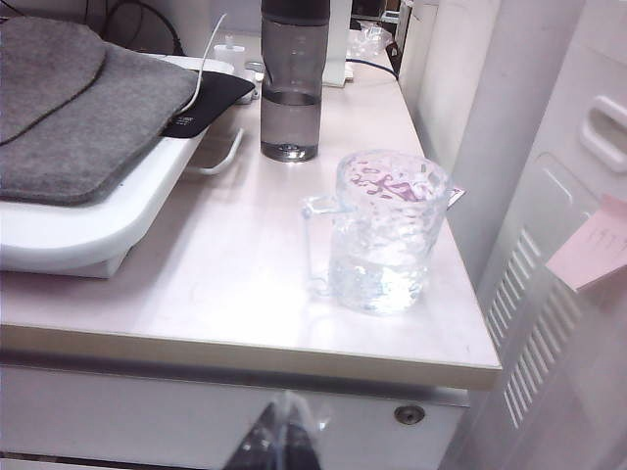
Q: Tell me if the surface at [232, 15] is farther away than the surface at [277, 70].
A: Yes
Q: distance camera the surface at [281, 105]
A: The surface at [281, 105] sits about 491 millimetres away.
Q: Range to the surface at [592, 305]?
A: Roughly 368 millimetres from the viewpoint.
Q: How far is the surface at [75, 138] from where the picture was taken?
A: 357 millimetres from the camera.
Q: what depth is the surface at [393, 51] at
A: Its depth is about 1096 millimetres.
Q: How far is the surface at [592, 305] to the surface at [232, 15]?
A: Roughly 668 millimetres in a straight line.
